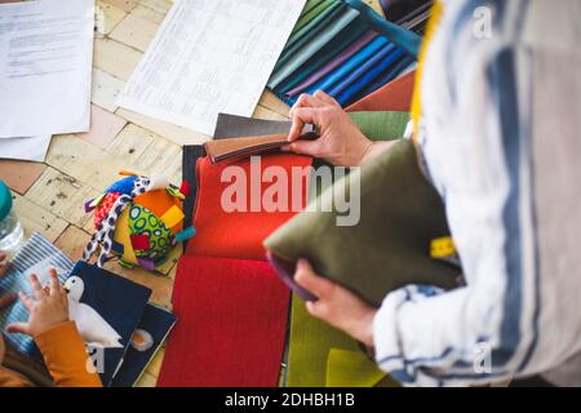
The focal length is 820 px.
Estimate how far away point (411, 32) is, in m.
1.334
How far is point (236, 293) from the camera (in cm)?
114.7
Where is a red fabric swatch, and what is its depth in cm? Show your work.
Pixel: (226, 324)
Opposite edges: (208, 386), (245, 260)
Size in the image = sqrt((245 - 208)**2 + (386 - 260)**2) = 131 px
Actual size ~ 18.3 cm
Distance from the camera = focal length * actual size / size in the image = 820 * 18.3 / 131 = 114.5 cm
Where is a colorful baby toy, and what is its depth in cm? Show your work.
Pixel: (138, 221)
Opposite edges: (83, 254), (189, 190)
Size in the image = sqrt((189 - 83)**2 + (254 - 190)**2) = 124 px
Actual size ~ 17.3 cm
Distance from the camera = focal length * actual size / size in the image = 820 * 17.3 / 124 = 114.4 cm
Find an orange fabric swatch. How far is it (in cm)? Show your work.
Pixel: (249, 204)
Opposite edges: (186, 251), (306, 156)
Size in the image = sqrt((306 - 186)**2 + (251 - 156)**2) = 153 px
Actual size ~ 22.3 cm
Distance from the camera = focal length * actual size / size in the image = 820 * 22.3 / 153 = 119.5 cm
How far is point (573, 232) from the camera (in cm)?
78.9
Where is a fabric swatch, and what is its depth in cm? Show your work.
Pixel: (376, 230)
Opposite edges: (273, 253), (443, 212)
Size in the image = sqrt((443 - 273)**2 + (253 - 212)**2) = 175 px
Actual size ~ 21.2 cm
Distance from the camera = focal length * actual size / size in the image = 820 * 21.2 / 175 = 99.3 cm
